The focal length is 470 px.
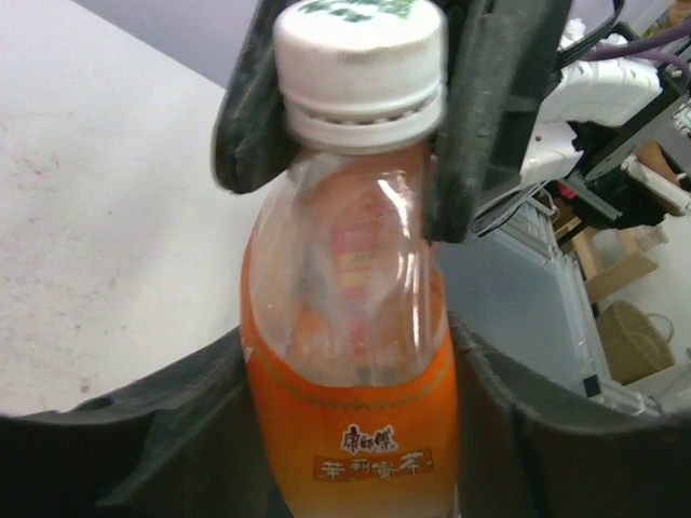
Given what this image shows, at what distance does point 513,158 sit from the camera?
0.148 meters

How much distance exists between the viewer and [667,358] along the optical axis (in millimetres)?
1936

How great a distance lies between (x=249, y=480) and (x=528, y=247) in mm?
862

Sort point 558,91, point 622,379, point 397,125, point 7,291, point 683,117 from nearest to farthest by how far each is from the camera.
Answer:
point 397,125 → point 558,91 → point 7,291 → point 683,117 → point 622,379

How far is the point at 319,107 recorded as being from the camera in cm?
7.9

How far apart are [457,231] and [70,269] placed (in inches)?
16.01

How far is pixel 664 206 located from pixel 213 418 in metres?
1.538

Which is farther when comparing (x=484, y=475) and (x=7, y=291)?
(x=7, y=291)

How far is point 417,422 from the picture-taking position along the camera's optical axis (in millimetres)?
93

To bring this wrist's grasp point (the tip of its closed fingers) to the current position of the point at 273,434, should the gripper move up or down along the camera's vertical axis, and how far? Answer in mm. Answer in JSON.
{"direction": "down", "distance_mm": 19}

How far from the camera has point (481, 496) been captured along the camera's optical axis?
90mm

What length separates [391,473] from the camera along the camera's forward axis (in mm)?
98

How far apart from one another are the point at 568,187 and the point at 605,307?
4.887 feet

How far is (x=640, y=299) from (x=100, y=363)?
253.8cm

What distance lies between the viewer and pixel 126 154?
0.500 m

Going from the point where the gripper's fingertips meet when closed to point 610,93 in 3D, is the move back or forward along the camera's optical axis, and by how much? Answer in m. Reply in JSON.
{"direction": "forward", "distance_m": 0.199}

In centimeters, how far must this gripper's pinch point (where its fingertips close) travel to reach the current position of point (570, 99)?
27.1

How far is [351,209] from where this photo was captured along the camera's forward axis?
0.292 feet

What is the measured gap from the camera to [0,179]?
1.368 ft

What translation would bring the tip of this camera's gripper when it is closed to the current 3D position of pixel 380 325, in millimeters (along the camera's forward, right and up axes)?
(-62, 1, 6)

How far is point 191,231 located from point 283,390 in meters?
0.424

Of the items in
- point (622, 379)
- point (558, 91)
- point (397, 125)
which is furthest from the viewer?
point (622, 379)

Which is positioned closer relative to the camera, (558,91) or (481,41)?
(481,41)

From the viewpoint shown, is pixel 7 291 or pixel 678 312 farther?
pixel 678 312

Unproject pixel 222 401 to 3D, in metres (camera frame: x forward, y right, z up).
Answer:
(0.094, -0.024, -0.028)

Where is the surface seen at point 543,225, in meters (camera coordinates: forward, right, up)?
(0.988, 0.432, 0.074)

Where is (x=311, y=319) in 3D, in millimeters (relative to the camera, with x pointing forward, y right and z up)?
(91, -6, -12)
